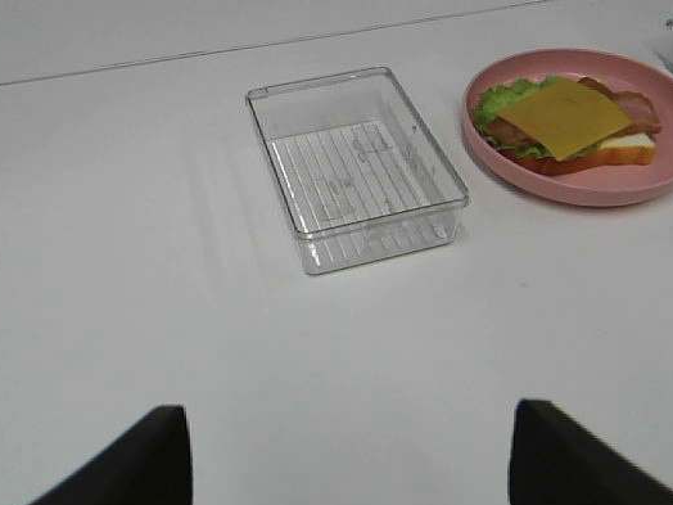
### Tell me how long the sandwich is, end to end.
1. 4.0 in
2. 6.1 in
2

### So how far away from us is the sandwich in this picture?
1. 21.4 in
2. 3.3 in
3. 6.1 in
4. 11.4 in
1

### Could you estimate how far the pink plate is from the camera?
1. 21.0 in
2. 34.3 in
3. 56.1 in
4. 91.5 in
1

